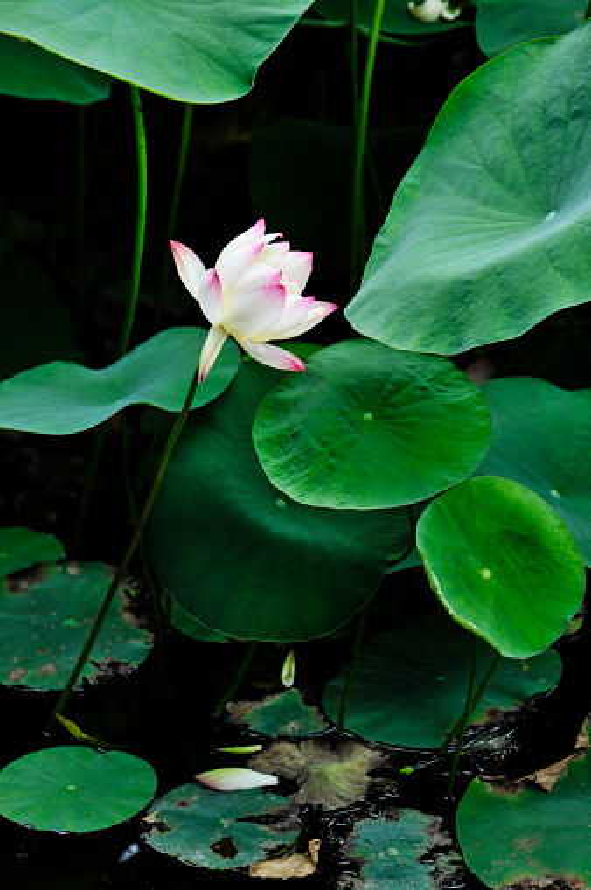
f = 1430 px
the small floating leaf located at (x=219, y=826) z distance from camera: 63.0 in
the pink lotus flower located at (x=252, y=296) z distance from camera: 59.0 in
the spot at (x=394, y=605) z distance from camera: 77.4 in
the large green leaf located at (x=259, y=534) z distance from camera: 67.5 in
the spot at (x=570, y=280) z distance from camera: 58.6 in
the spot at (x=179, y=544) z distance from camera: 68.6 in
